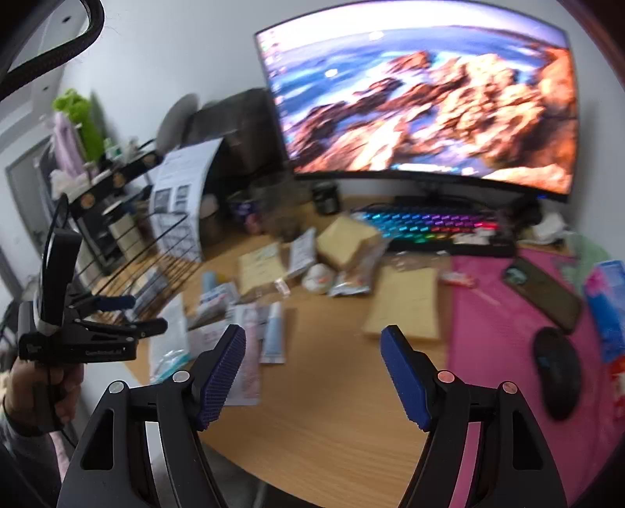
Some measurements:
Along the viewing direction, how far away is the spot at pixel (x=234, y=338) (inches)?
4.1
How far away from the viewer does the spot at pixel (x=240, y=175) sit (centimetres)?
53.0
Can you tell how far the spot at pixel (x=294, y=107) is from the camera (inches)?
14.4
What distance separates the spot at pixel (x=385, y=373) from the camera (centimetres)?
23.1
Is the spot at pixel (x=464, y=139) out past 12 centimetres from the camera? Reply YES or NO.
YES
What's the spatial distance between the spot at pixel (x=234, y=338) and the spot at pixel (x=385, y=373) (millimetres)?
190
